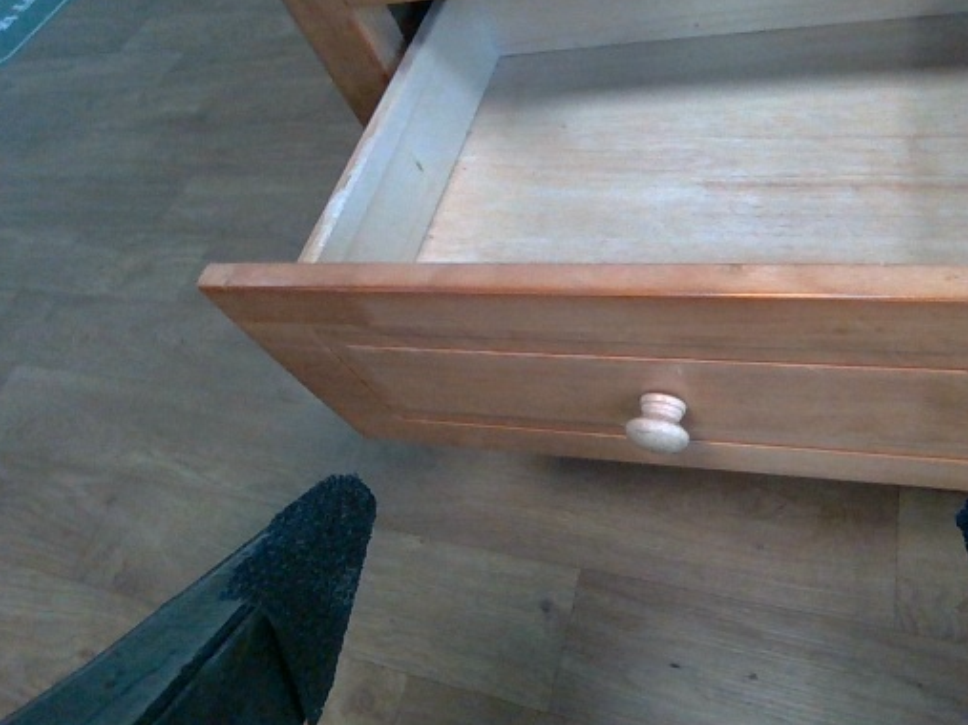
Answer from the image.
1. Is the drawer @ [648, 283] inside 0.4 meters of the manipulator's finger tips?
yep
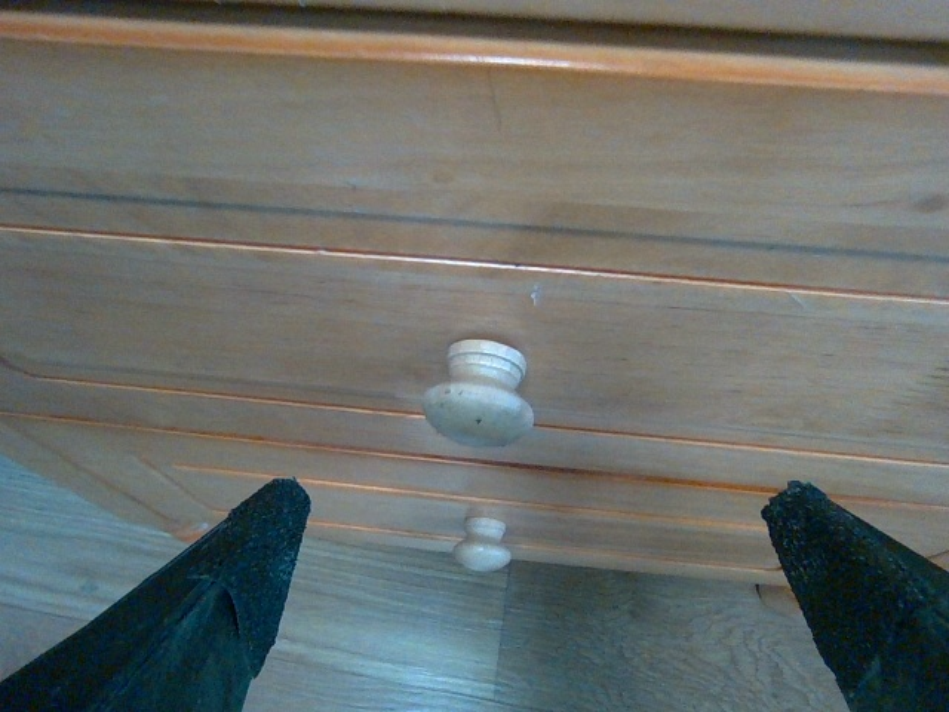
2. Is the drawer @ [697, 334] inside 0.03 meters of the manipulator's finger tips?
nope
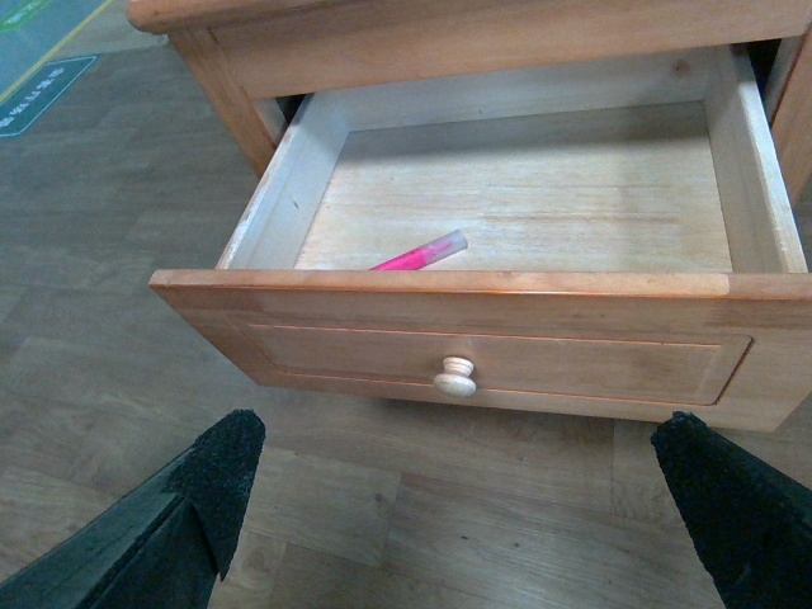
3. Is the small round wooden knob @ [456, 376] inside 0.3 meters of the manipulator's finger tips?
yep
